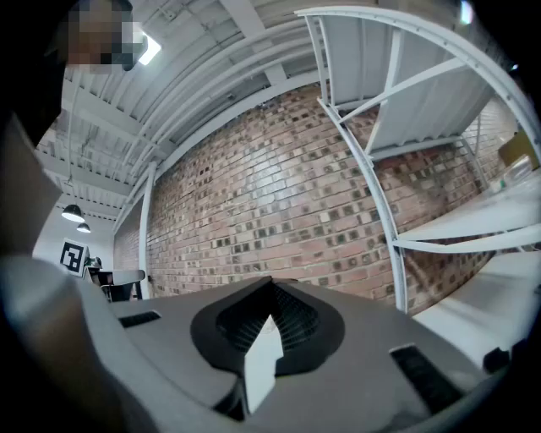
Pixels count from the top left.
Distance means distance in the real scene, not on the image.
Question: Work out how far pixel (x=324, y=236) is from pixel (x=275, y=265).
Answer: Approximately 28 cm

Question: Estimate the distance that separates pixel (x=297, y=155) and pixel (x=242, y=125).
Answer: Approximately 64 cm

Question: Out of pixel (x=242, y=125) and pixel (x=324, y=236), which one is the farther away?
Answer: Pixel (x=242, y=125)

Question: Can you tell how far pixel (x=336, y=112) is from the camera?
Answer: Approximately 59 cm

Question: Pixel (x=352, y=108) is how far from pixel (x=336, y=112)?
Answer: Approximately 16 cm

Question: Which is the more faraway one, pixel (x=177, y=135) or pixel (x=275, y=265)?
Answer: Pixel (x=177, y=135)

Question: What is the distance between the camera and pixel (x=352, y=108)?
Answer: Approximately 61 cm

